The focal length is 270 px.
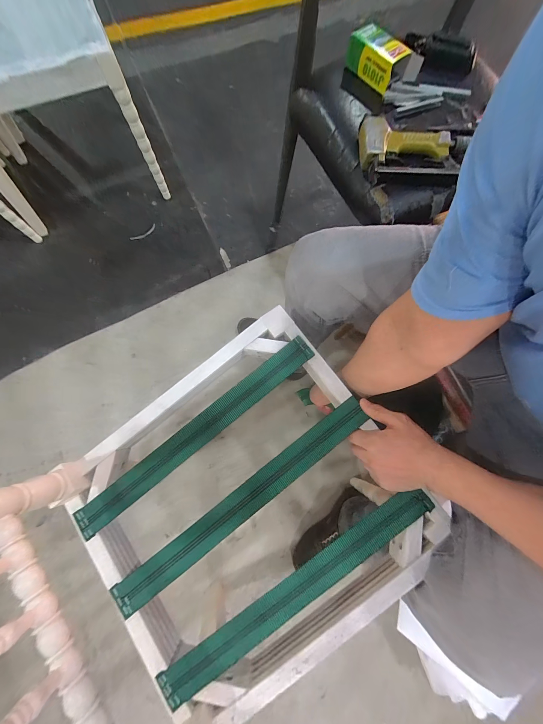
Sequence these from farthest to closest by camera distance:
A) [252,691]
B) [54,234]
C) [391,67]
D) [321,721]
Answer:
[54,234] > [321,721] > [391,67] > [252,691]

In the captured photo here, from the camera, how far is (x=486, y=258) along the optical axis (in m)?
0.212

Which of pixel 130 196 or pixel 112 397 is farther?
pixel 130 196

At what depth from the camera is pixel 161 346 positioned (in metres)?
0.899

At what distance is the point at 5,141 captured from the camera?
102.9 centimetres

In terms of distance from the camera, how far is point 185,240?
1008 mm

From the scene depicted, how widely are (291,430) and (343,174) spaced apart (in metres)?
0.687

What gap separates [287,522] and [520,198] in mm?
849

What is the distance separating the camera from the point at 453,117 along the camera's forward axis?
0.576 meters

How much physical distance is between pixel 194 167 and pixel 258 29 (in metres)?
0.958

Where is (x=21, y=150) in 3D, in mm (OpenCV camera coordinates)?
(-969, -823, 1044)

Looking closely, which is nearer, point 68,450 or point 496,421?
point 496,421

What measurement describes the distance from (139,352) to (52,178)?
86.7 cm

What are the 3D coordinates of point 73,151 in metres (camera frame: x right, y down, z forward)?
(-0.822, -0.870, 1.114)

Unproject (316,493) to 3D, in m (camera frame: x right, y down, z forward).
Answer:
(0.133, 0.391, 0.799)

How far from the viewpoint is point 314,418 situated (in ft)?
2.800

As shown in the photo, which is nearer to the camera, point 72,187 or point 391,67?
point 391,67

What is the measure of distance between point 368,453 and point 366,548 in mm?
137

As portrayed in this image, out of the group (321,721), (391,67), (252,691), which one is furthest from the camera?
(321,721)

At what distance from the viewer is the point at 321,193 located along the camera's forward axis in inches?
43.51

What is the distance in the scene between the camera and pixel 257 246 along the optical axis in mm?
1023

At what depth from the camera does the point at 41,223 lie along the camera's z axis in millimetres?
969

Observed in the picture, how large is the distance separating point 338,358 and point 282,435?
1.049 ft
